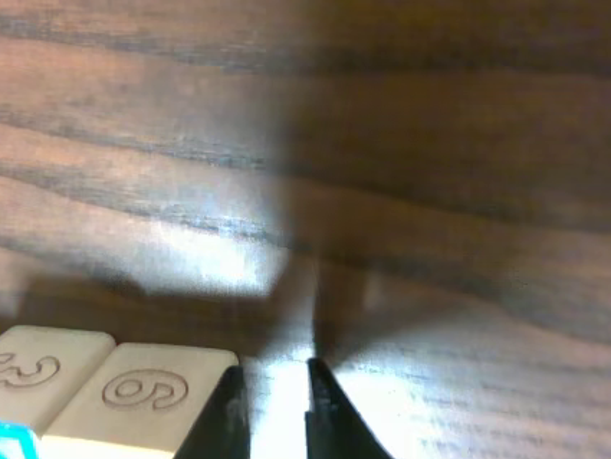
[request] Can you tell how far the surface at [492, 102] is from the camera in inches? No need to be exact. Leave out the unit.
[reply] 3
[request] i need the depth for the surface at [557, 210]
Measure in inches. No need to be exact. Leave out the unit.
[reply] 3
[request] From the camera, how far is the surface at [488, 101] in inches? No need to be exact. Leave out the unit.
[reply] 3
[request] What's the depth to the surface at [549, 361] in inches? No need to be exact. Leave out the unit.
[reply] 4
